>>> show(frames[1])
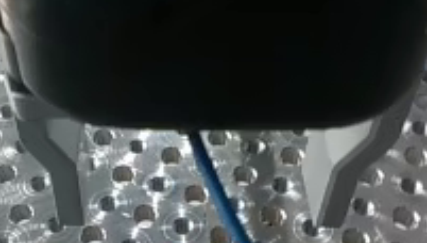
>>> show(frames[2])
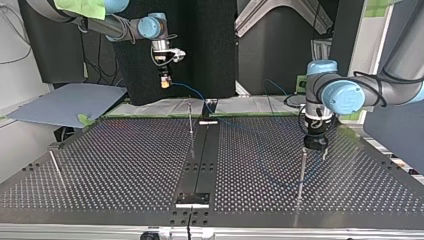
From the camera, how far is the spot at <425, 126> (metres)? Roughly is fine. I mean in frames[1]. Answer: 0.26 meters
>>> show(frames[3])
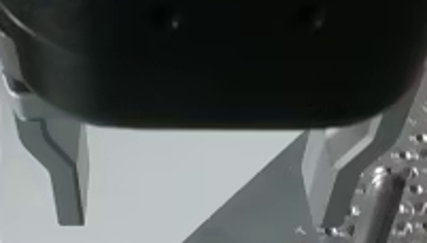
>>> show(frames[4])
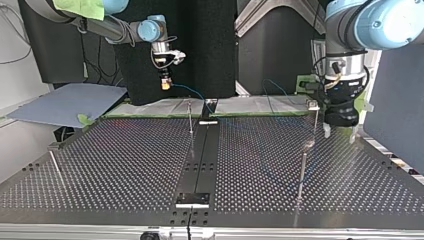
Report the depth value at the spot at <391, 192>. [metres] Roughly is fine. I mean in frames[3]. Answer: 0.22 meters
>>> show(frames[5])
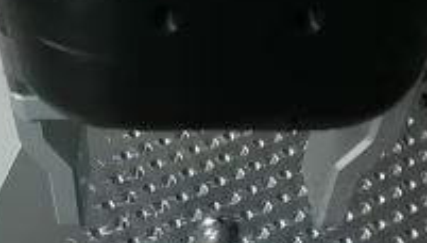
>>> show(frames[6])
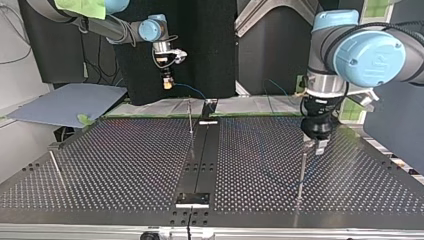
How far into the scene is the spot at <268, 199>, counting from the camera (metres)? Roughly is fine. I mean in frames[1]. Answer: 0.23 meters
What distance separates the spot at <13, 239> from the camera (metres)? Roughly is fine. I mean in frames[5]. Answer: 0.34 meters
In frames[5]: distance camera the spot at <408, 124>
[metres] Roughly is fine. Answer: 0.47 meters
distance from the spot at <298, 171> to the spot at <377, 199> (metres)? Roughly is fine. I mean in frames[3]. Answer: 0.20 meters
